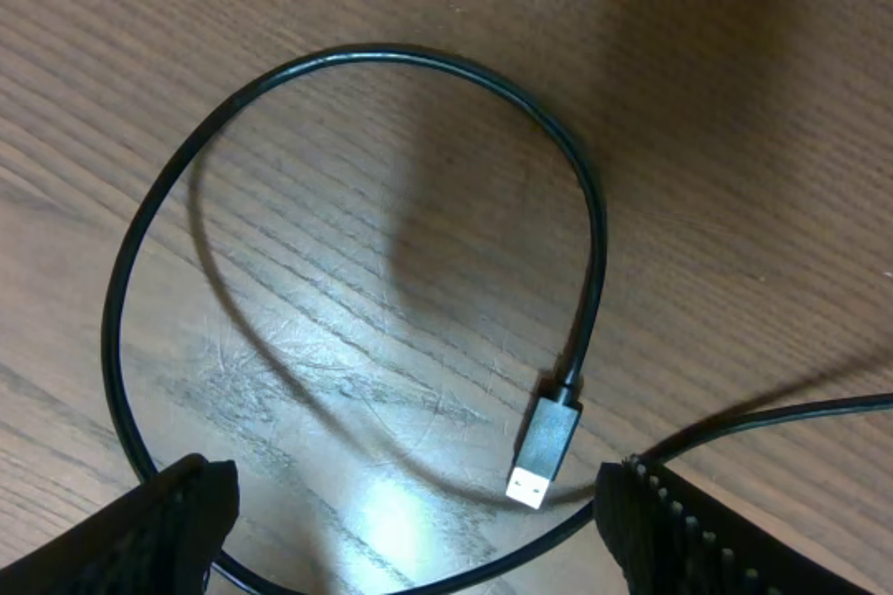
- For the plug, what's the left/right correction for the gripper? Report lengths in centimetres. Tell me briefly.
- 4.5 cm right, more or less.
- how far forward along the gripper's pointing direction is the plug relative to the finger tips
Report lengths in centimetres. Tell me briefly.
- 6.7 cm along the approach axis.
